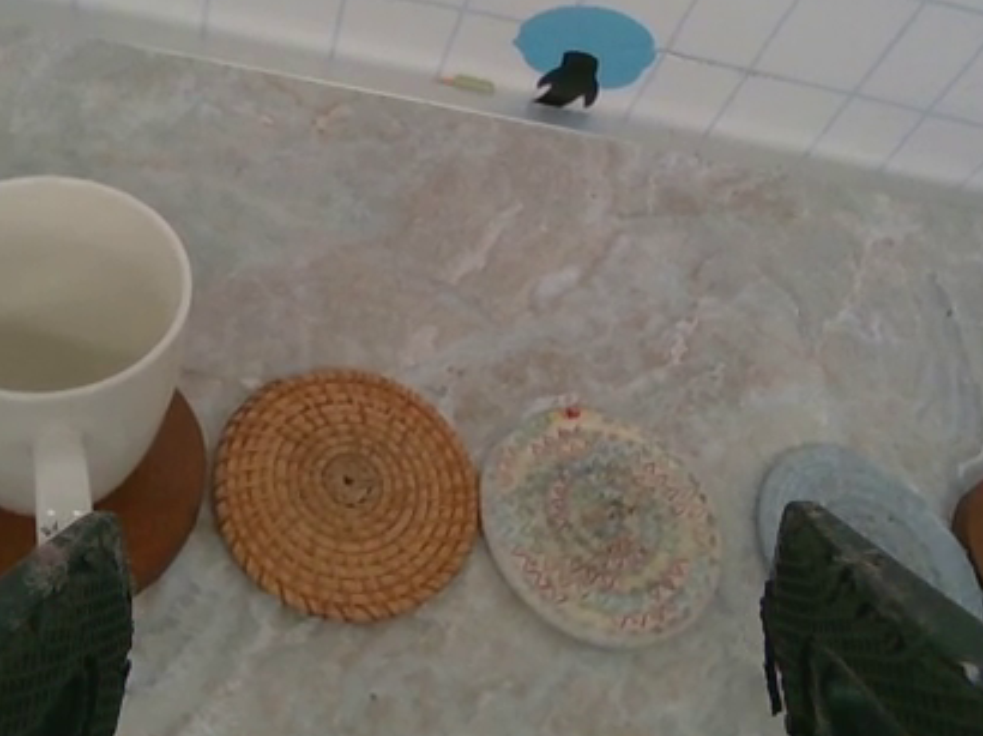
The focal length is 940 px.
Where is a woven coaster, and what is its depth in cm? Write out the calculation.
Pixel: (344, 495)
Opposite edges: (214, 495), (475, 495)
Apparent size = 475 − 214 = 261 px
Physical size ≈ 10.5 cm
Distance from the camera = focal length × physical size ÷ apparent size = 940 × 10.5 ÷ 261 = 37.8 cm
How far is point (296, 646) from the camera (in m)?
0.333
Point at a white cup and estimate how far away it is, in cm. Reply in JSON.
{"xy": [44, 315], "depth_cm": 32.3}
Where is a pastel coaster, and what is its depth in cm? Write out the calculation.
Pixel: (600, 523)
Opposite edges: (508, 435), (694, 621)
Apparent size = √((694 − 508)² + (621 − 435)²) = 263 px
Physical size ≈ 10.5 cm
Distance from the camera = focal length × physical size ÷ apparent size = 940 × 10.5 ÷ 263 = 37.5 cm
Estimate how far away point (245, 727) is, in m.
0.311
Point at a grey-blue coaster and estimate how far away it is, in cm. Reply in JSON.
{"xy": [871, 507], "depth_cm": 43.6}
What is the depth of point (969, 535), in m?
0.434
